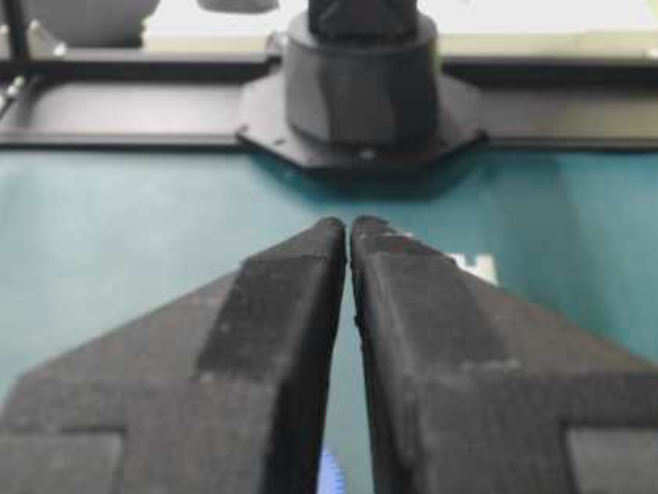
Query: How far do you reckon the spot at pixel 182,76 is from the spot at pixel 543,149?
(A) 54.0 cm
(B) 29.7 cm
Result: B
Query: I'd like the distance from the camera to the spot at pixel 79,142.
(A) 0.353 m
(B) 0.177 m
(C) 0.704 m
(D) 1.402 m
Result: C
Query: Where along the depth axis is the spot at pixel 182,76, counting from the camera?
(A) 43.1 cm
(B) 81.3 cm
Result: B
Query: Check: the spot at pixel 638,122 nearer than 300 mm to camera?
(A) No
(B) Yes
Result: A
